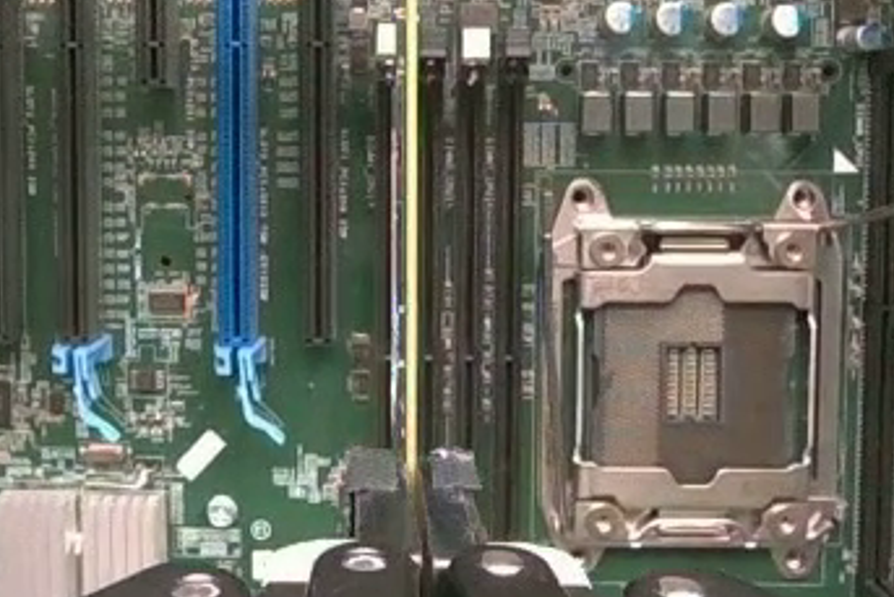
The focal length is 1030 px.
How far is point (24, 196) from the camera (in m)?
0.268
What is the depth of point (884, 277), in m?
0.260
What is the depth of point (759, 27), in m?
0.261
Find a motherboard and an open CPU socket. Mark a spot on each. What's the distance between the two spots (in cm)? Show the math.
Motherboard: at (144, 280), depth ≈ 26.9 cm
Open CPU socket: at (686, 376), depth ≈ 26.3 cm
Offset across the image ≈ 14.3 cm
Depth offset = 26.9 - 26.3 = 0.6 cm
Distance = sqrt(offset across the image^2 + depth offset^2) = sqrt(14.3^2 + 0.6^2) = 14.3 cm
